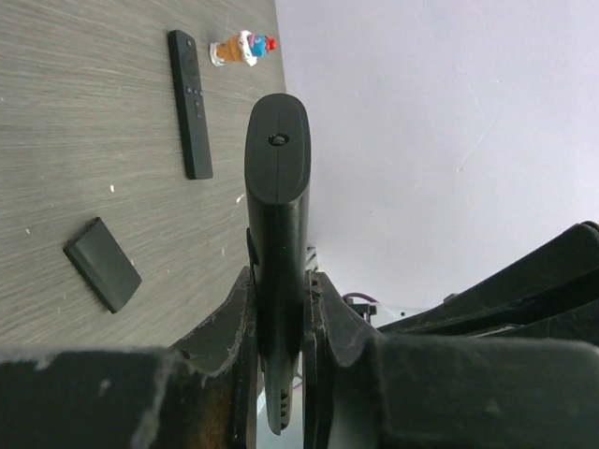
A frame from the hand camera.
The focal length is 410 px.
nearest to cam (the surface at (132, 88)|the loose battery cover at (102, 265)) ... the loose battery cover at (102, 265)
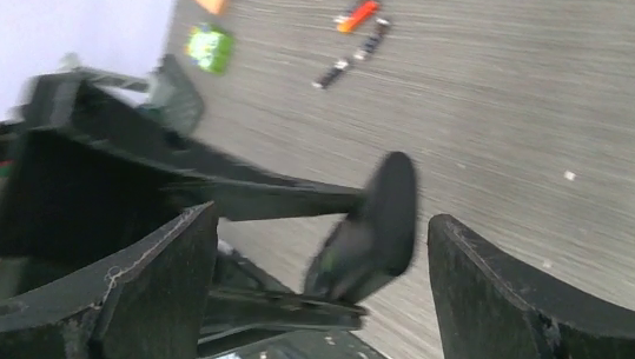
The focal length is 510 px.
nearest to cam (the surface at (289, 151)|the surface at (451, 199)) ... the surface at (451, 199)
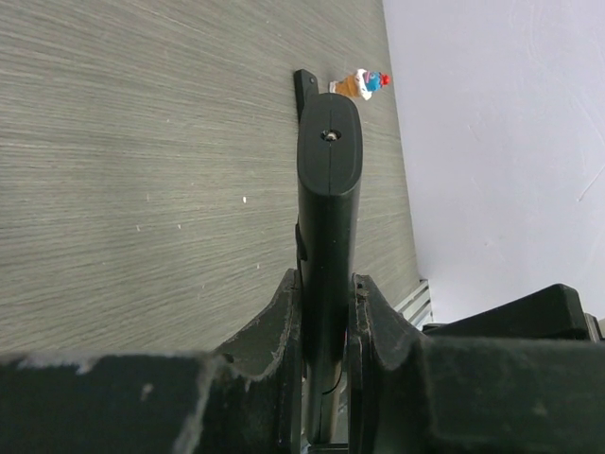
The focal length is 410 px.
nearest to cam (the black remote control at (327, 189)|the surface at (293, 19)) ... the black remote control at (327, 189)
